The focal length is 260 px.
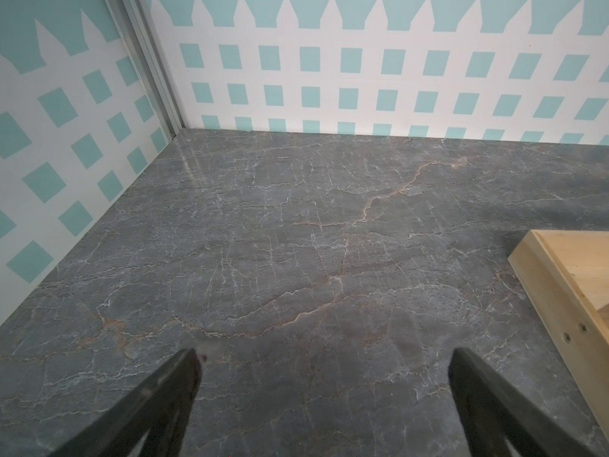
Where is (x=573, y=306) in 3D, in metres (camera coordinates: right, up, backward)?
(0.185, -0.050, -0.165)

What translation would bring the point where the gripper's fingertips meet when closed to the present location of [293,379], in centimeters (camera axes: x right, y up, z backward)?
(-1.3, -4.8, -8.0)

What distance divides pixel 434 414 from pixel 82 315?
0.879 feet

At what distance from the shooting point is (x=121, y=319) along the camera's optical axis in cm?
21.2

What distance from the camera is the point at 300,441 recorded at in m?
0.155

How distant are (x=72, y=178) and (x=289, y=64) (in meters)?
0.307

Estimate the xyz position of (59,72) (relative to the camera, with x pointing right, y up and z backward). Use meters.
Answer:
(-0.265, 0.158, -0.288)

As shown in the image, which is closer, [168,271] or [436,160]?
[168,271]

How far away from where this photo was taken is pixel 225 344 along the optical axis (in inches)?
7.65

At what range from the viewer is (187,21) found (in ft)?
1.186

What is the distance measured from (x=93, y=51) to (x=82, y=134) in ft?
0.323

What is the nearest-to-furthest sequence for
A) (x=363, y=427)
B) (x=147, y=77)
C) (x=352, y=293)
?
(x=363, y=427) < (x=352, y=293) < (x=147, y=77)

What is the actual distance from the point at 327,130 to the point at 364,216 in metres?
0.217

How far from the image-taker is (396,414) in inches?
6.30

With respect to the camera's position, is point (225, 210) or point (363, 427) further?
point (225, 210)

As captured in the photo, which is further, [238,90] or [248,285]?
[238,90]

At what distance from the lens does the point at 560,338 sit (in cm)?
17.5

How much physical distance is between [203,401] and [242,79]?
39.8 cm

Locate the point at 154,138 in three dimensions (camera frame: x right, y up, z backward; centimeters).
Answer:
(-24.1, 13.8, -42.5)

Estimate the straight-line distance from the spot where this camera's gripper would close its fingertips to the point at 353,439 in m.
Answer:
0.093

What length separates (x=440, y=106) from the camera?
38.2 cm

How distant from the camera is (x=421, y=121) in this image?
401 mm

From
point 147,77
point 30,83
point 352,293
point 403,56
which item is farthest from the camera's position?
point 147,77

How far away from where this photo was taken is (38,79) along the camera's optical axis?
0.889ft

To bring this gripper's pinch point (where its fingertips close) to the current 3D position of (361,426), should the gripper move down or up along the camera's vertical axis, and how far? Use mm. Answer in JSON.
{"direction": "down", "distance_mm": 66}

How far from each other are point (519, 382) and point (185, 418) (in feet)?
0.671

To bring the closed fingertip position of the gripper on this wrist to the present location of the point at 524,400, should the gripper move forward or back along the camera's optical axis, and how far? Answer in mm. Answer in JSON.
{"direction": "back", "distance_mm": 30}
